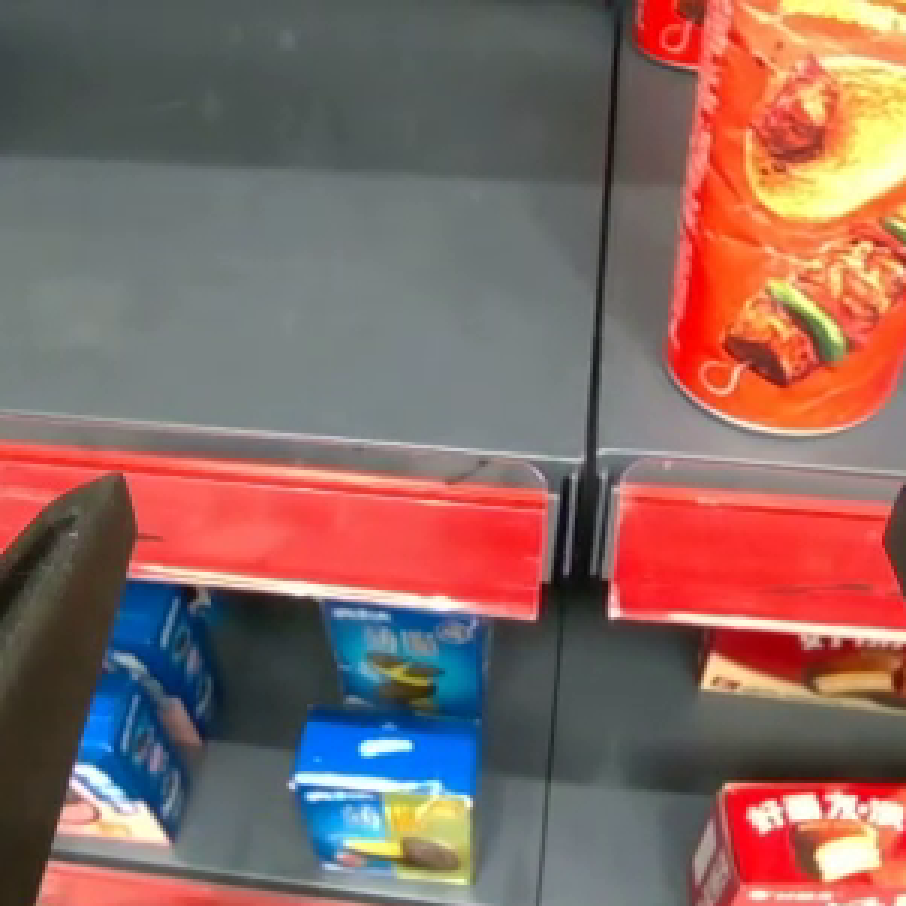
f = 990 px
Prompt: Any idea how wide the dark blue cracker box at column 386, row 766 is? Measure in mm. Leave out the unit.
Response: 93

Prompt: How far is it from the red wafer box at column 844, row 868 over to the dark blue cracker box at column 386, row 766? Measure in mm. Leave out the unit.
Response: 233

